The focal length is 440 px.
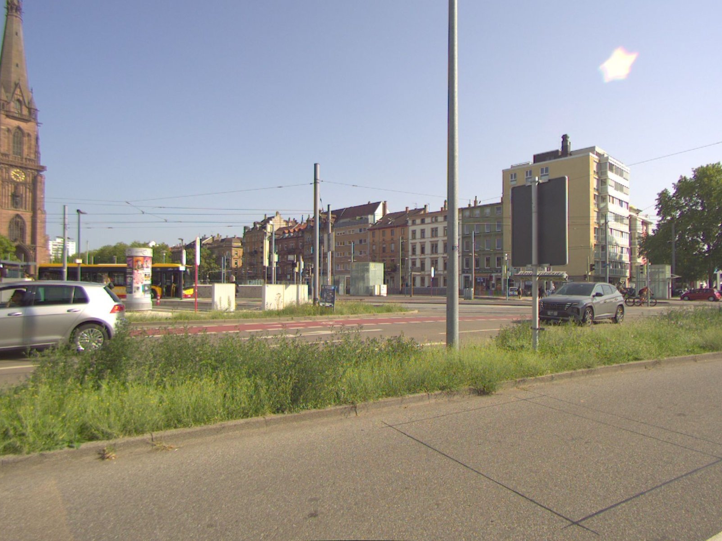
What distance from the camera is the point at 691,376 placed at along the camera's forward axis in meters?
6.75

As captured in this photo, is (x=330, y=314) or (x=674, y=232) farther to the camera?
(x=674, y=232)

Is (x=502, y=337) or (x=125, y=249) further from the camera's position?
(x=125, y=249)

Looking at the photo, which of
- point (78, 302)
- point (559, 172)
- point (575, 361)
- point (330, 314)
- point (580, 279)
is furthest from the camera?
point (580, 279)

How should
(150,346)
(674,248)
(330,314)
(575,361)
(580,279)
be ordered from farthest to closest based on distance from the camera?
(580,279) → (674,248) → (330,314) → (575,361) → (150,346)

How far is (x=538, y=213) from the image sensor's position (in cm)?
859

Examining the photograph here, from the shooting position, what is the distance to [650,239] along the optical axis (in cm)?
7113

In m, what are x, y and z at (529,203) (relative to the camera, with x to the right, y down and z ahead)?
(3.21, -1.24, 8.49)

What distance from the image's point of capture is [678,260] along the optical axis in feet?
233

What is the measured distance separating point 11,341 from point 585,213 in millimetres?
79310

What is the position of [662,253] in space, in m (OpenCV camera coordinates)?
(47.21, -2.62, 69.81)

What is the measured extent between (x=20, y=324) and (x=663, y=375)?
1117 centimetres

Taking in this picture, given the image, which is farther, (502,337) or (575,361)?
(502,337)

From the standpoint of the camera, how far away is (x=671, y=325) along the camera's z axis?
1099cm

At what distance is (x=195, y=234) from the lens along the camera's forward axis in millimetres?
21609

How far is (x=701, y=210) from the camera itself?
223 ft

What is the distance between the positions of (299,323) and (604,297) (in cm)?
1227

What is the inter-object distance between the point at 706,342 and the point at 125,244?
2087 cm

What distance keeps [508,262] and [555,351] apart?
256 centimetres

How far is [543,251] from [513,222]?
3.06 feet

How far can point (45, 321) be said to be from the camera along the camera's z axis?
853 centimetres

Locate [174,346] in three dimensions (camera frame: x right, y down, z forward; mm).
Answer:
(-2481, 968, 5882)

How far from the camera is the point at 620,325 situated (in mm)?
11157
